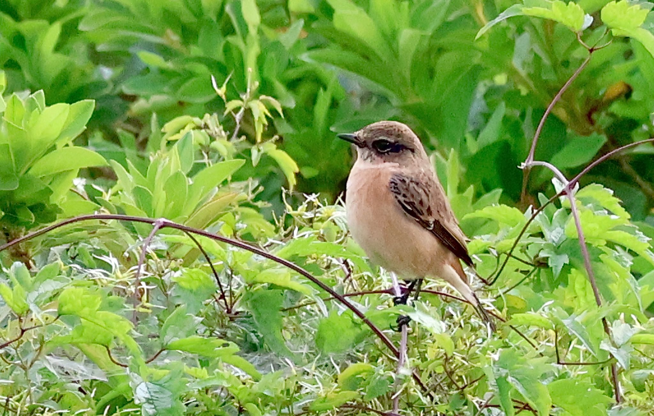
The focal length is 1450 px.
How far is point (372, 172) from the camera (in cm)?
80.4
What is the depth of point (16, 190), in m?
0.616
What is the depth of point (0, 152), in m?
0.608
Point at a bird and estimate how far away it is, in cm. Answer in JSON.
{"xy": [405, 211], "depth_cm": 80.6}
